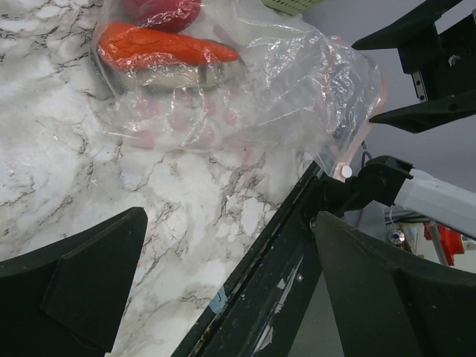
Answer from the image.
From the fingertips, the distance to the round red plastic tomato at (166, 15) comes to 23.3 centimeters.
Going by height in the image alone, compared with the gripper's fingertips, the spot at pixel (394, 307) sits lower.
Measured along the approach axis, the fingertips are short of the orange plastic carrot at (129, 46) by 17.7 centimeters.
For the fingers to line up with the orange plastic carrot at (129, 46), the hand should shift 9.2 centimeters to the left.
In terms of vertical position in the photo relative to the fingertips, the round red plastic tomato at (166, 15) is further up.
